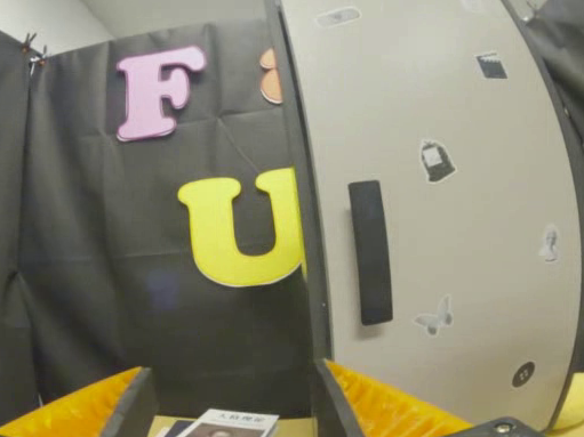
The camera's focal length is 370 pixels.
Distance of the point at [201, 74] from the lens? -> roughly 107.0 centimeters
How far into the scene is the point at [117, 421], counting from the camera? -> roughly 9.5 centimeters
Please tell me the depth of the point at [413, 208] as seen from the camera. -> roughly 41.9 centimeters
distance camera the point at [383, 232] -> roughly 39.9 centimeters
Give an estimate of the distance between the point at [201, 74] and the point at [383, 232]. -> roughly 94.7 centimeters
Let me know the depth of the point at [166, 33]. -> roughly 108.4 centimeters
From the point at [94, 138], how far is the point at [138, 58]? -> roughly 36.1 centimeters
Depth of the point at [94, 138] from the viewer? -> roughly 99.0 centimeters
